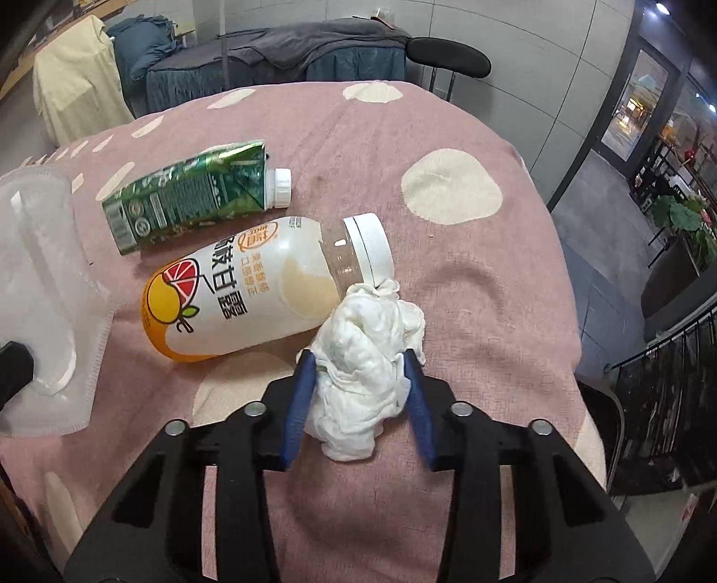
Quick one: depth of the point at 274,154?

8 inches

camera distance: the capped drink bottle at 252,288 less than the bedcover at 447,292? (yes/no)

yes

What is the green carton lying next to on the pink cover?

The green carton is lying next to a bottle with a white cap and pictures of fruit on its label.

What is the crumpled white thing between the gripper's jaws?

A wad of tissue or cloth

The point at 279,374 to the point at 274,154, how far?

7 inches

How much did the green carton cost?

Can't tell from the photo

